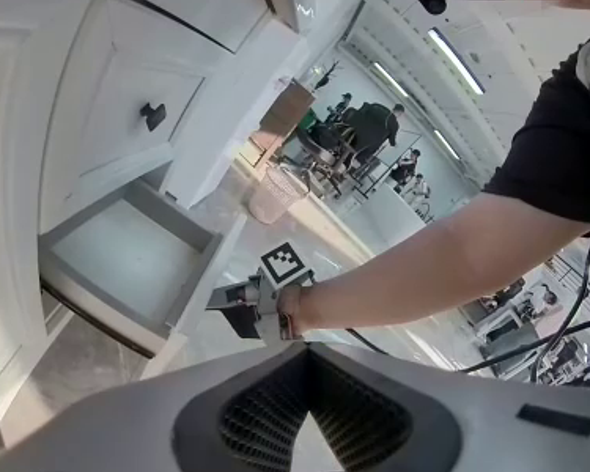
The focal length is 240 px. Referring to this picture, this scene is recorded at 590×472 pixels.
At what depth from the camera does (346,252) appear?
2067mm

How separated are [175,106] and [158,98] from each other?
61 millimetres

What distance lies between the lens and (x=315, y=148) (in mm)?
2129

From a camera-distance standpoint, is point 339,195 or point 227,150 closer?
point 227,150

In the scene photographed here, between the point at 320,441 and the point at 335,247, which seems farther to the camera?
the point at 335,247

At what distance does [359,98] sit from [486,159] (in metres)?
3.76

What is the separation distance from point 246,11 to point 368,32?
628.7 centimetres

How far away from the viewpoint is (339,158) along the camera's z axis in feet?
7.32

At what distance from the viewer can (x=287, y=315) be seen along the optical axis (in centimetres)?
35.4

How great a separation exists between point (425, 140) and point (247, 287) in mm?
6411

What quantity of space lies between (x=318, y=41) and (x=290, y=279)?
182.56 inches

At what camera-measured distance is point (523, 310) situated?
139.77 inches

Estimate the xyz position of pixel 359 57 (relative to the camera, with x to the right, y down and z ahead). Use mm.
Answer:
(1523, -4335, 4812)

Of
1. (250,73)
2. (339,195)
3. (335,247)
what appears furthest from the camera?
(339,195)

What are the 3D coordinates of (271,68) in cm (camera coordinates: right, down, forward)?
(-9.0, -59.8, 74.3)

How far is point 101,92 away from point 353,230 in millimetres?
2751

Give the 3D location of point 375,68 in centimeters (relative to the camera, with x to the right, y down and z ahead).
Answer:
(190.8, -406.6, 484.4)

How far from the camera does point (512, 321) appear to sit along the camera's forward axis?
3767 millimetres

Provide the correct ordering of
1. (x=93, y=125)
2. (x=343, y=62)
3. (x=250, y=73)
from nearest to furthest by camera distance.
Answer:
(x=93, y=125) → (x=250, y=73) → (x=343, y=62)

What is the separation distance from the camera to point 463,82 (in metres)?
3.37

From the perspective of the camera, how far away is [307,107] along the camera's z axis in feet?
5.52

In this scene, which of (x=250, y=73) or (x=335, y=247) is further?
(x=335, y=247)

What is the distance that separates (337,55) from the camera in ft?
15.85
